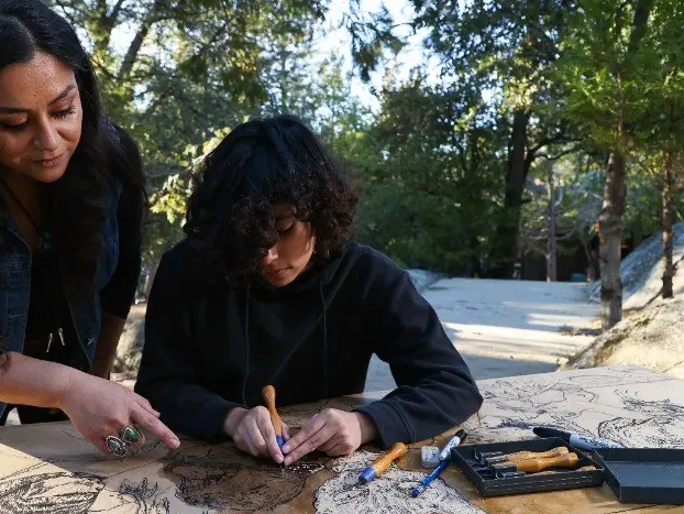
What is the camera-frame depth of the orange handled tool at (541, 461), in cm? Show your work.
Edge pixels: (494, 465), (577, 455)
Real span parallel to the image plane ≈ 15.4 cm
Span in the image = sqrt((577 - 494)^2 + (465 - 455)^2) = 84 px
Focal length ≈ 690 px
Depth = focal length * real span / span in the image = 690 * 15.4 / 84 = 126.5 cm
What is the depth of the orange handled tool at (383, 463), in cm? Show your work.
Edge pixels: (360, 482), (406, 445)
Real span parallel to the image plane ≈ 11.3 cm
Span in the image = sqrt((406 - 360)^2 + (482 - 445)^2) = 59 px
Depth = focal length * real span / span in the image = 690 * 11.3 / 59 = 132.2 cm
